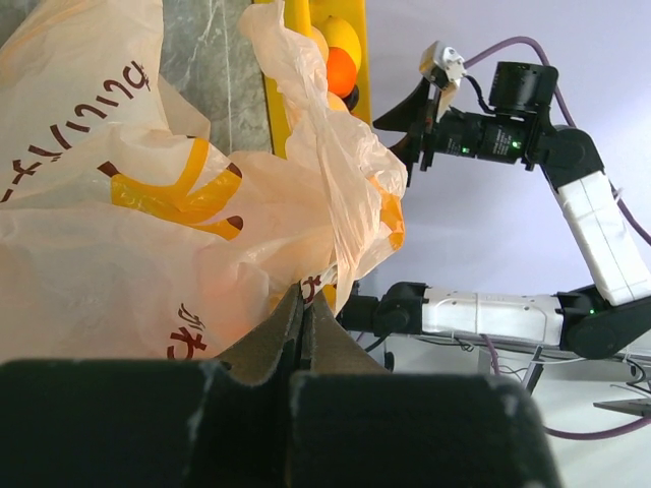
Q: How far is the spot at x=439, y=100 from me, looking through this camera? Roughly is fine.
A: 476 mm
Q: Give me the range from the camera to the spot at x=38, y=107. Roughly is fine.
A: 177 mm
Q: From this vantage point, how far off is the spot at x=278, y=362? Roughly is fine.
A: 78 mm
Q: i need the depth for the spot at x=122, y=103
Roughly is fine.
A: 189 mm
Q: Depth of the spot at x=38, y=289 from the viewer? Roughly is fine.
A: 161 mm
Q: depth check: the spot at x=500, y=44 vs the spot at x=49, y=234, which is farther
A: the spot at x=500, y=44
